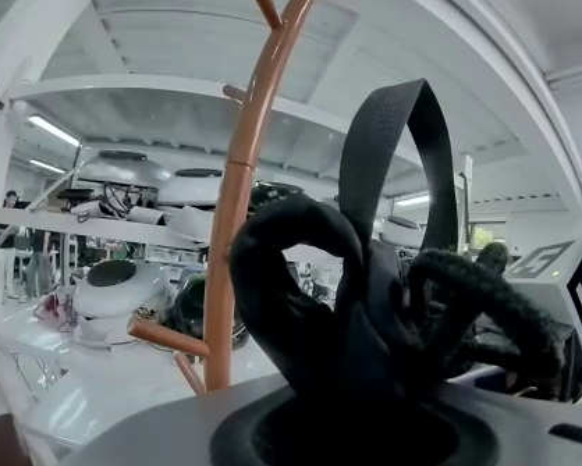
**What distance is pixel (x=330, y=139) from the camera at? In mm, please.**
Roughly 769 millimetres from the viewpoint.

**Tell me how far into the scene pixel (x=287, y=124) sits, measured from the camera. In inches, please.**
Estimated at 28.3 inches.

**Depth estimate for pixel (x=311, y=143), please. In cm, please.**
86.4 centimetres from the camera.

